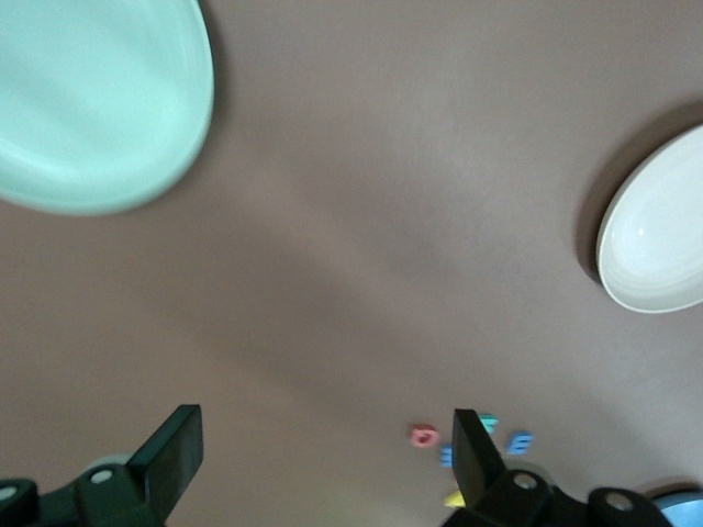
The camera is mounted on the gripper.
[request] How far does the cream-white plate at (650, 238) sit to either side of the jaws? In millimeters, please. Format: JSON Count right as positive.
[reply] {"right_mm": 303}
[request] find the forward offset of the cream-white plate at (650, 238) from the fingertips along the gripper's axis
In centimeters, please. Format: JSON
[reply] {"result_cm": 26.1}
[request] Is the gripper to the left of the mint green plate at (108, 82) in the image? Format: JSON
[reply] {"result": false}
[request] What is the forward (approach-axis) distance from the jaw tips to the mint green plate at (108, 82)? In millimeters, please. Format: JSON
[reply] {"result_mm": 131}
